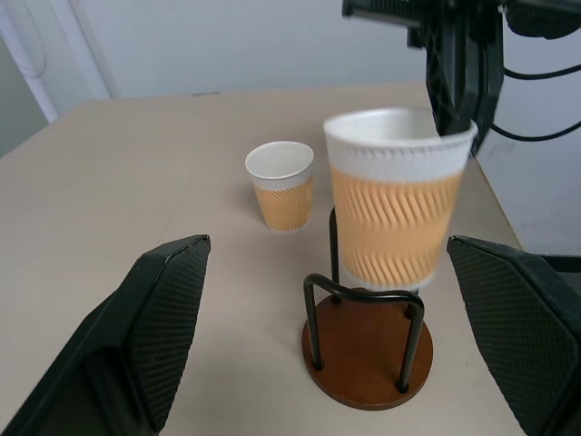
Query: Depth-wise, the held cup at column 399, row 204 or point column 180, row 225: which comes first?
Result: The held cup at column 399, row 204 is closer to the camera.
